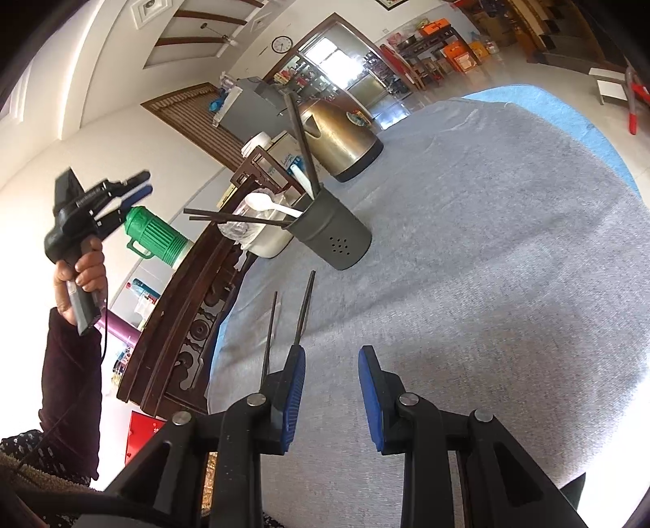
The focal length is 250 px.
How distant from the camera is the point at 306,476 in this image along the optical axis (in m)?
0.181

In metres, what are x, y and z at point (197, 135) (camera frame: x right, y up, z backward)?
(-1.441, 1.644, -2.098)

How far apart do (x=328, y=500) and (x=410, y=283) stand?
211 mm

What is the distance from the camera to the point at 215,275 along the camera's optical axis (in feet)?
2.308

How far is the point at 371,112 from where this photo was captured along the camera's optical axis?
11.513 feet

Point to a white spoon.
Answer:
(264,202)

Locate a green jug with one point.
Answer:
(156, 238)

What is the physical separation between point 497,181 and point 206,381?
0.712 metres

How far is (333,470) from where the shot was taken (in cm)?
16.8

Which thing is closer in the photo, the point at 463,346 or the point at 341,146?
the point at 463,346

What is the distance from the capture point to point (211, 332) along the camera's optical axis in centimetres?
63.4

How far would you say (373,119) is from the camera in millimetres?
3430

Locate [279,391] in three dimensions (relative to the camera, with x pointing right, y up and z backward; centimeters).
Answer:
(-1.8, -3.9, -8.5)

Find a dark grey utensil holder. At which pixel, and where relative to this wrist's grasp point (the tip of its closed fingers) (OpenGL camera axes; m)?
(336, 231), offset (0.009, 0.101, -0.167)

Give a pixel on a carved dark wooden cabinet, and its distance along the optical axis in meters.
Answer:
(183, 317), 0.584 meters

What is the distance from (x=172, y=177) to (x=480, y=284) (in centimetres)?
237.6

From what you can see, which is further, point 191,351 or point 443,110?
point 191,351

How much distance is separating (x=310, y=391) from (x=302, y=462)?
7.9 centimetres

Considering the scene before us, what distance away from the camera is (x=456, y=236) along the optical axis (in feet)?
0.702

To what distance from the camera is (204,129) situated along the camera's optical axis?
2195mm

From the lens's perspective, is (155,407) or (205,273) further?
(205,273)
